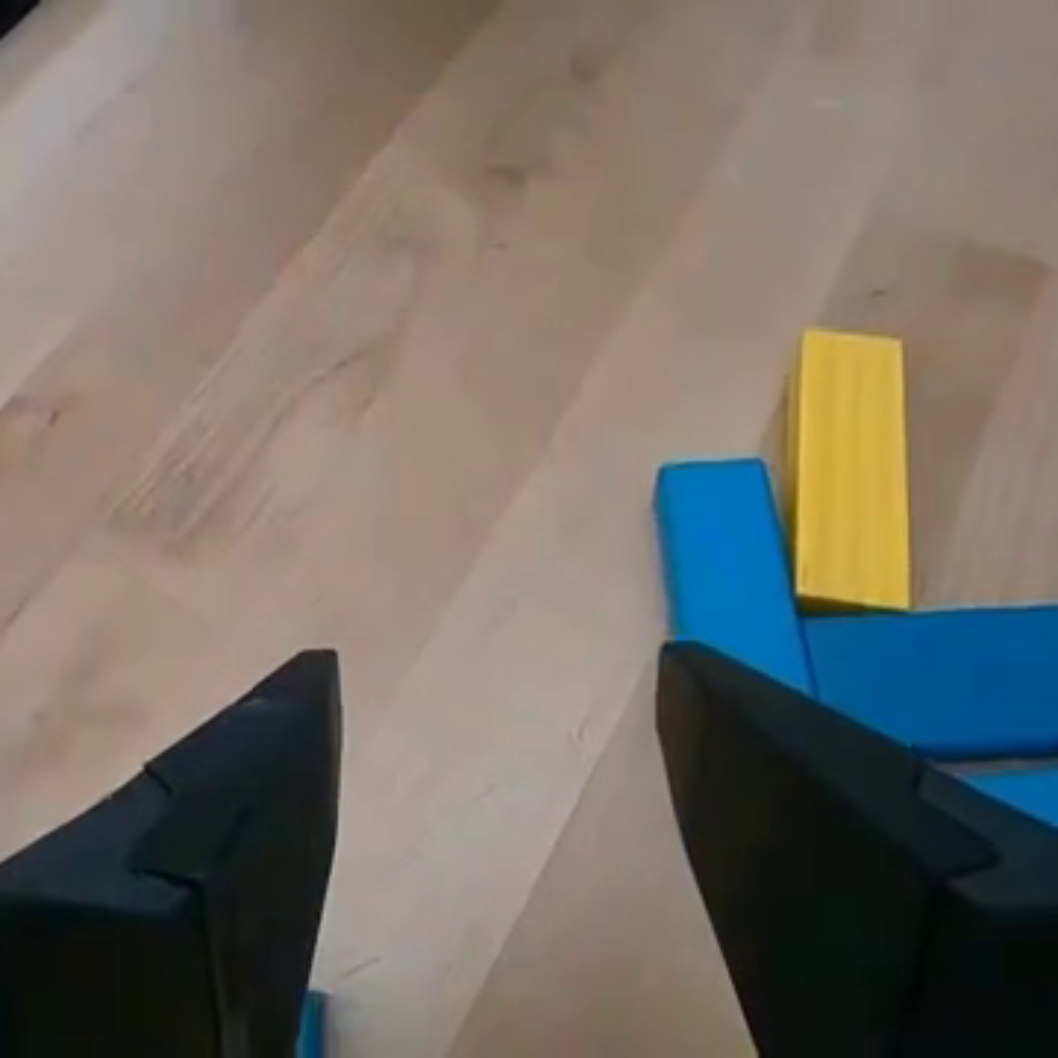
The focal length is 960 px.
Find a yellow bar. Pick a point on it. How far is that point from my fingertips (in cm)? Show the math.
Where the fingertips would meet: pixel (489, 706), depth ≈ 11.0 cm
Yellow bar: pixel (850, 474), depth ≈ 21.7 cm
Ahead = object depth − fingertip depth = 21.7 − 11.0 = 10.7 cm
Right of the fingertips ≈ 9.3 cm
Down from the fingertips ≈ -3.4 cm
Distance = √(ahead² + right² + down²) = √(10.7² + 9.3² + (-3.4)²) = 14.6 cm
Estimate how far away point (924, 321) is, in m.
0.250
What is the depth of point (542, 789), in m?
0.207
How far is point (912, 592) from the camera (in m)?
0.217
